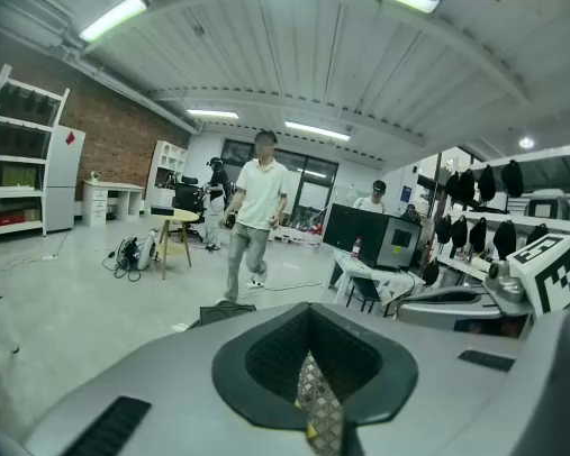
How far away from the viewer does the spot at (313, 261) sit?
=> about 3.39 meters
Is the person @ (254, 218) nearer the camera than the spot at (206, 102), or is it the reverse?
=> the person @ (254, 218)
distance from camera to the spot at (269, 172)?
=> about 1.40 meters
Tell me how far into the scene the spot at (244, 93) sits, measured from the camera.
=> about 2.46 meters
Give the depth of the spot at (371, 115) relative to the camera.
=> about 2.21 meters
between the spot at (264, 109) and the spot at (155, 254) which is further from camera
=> the spot at (264, 109)
